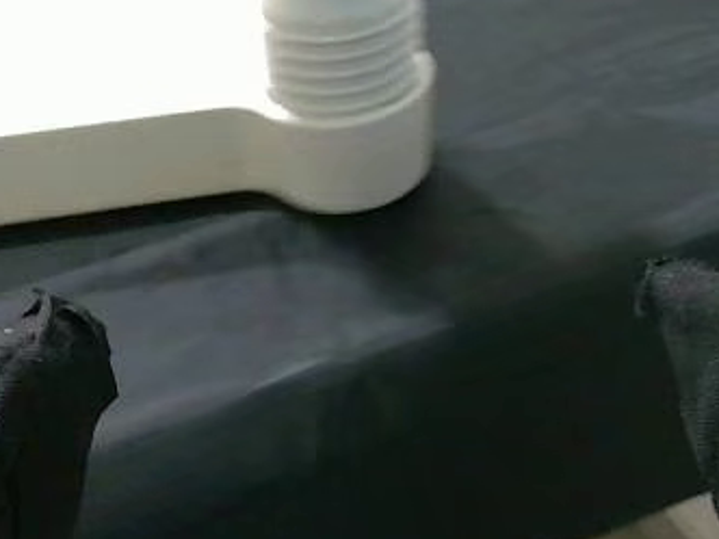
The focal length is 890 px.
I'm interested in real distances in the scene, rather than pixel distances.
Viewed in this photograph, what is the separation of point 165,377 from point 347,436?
0.151 ft

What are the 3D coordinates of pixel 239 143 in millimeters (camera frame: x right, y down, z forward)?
(-35, -36, 255)

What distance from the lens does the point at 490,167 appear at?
266 mm

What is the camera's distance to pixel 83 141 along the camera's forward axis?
0.808 ft

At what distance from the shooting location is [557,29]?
0.33m

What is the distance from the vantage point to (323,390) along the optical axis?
0.21 meters

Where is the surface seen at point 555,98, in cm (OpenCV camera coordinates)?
(6.5, -5.7, 29.4)

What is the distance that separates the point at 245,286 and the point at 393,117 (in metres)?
0.06

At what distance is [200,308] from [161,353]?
0.054ft

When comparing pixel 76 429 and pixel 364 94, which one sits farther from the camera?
pixel 364 94

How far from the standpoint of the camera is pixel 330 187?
0.25 m

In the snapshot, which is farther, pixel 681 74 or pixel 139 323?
pixel 681 74

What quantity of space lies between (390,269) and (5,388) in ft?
0.53

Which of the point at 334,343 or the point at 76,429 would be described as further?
the point at 334,343

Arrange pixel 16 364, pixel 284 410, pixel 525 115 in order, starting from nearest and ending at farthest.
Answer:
1. pixel 16 364
2. pixel 284 410
3. pixel 525 115

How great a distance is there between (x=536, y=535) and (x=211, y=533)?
9.8 centimetres

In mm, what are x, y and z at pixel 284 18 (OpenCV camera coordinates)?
(-20, -66, 229)

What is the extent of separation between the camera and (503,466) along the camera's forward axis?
0.24 m

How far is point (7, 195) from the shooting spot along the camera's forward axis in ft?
0.82

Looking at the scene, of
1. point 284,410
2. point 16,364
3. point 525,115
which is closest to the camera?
point 16,364

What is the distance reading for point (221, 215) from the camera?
25.5cm

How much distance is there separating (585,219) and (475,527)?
3.53 inches

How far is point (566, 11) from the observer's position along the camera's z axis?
341mm
